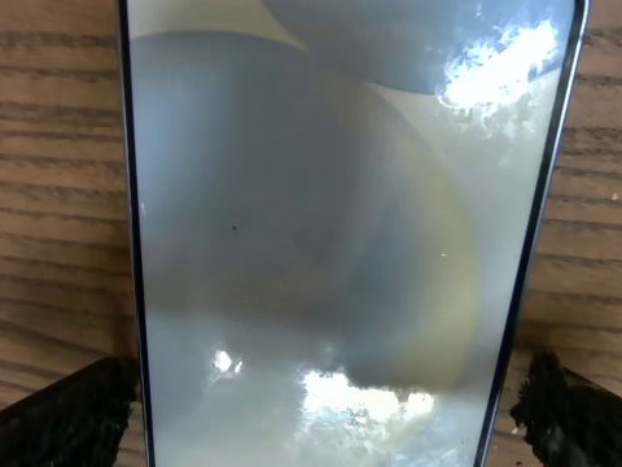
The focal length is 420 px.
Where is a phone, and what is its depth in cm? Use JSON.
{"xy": [344, 122], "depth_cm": 7.7}
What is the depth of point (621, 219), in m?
0.08
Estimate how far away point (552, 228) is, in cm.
8.4
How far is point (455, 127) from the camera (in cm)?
7.7
